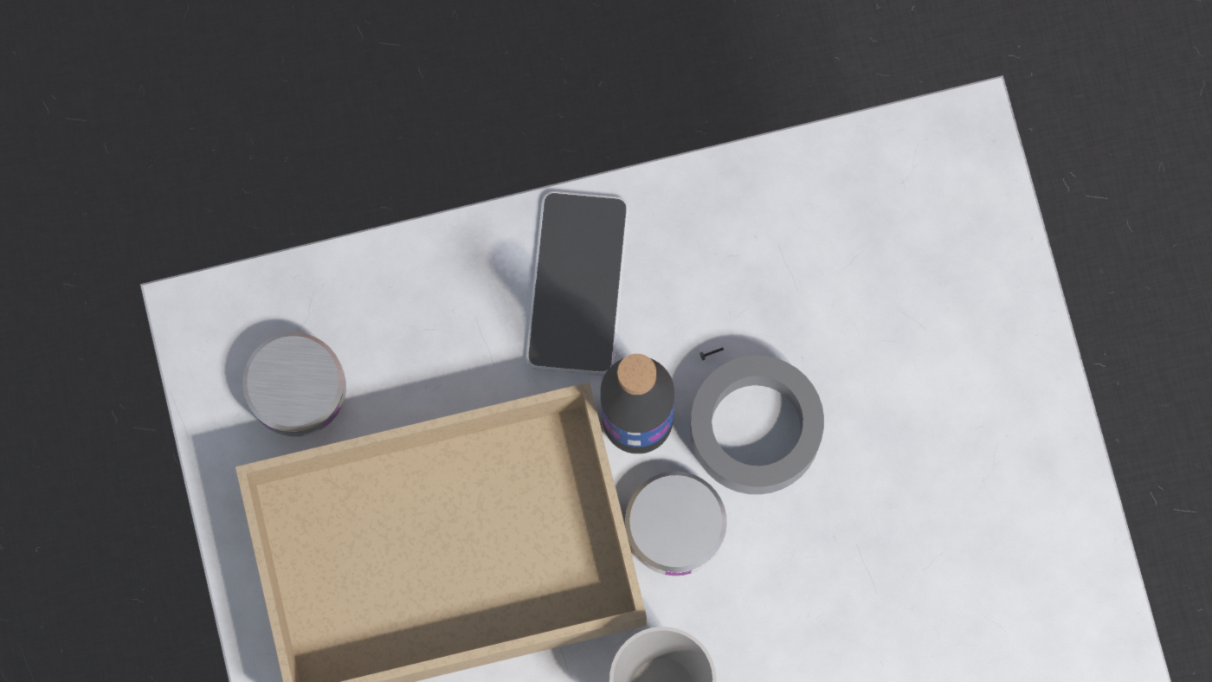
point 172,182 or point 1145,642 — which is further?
point 172,182

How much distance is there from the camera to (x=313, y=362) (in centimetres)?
273.3

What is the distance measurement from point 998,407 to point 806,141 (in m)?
0.282

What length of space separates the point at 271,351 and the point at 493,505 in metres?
0.228

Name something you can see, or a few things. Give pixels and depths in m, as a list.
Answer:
- can (675, 523): 2.705 m
- bottle (637, 404): 2.581 m

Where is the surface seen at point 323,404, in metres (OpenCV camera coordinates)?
(-0.237, 0.053, 2.727)

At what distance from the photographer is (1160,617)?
3.508 m

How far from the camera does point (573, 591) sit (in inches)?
107.39

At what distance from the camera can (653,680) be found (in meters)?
2.712

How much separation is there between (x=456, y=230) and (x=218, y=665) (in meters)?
0.897

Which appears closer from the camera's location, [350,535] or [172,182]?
[350,535]

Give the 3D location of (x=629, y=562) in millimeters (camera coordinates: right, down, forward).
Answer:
(19, 181, 2659)

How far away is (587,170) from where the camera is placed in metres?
3.606

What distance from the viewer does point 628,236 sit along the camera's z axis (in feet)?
9.139

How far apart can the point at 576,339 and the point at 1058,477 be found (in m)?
0.423

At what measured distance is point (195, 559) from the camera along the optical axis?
3.532 meters

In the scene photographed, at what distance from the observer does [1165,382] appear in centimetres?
355.5
